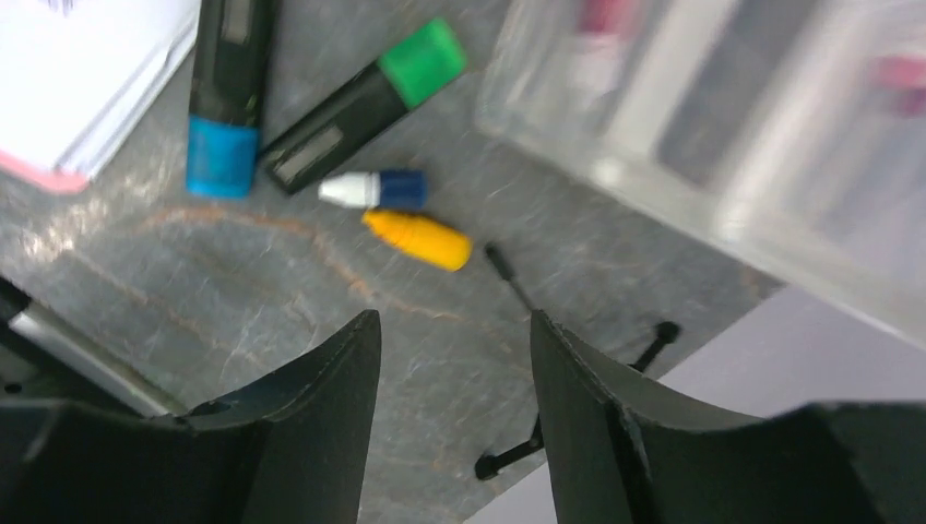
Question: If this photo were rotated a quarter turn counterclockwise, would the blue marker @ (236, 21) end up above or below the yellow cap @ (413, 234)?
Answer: Below

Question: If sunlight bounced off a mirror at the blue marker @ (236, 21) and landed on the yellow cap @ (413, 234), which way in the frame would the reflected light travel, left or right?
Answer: Right

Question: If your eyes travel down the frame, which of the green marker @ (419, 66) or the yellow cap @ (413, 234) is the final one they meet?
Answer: The yellow cap

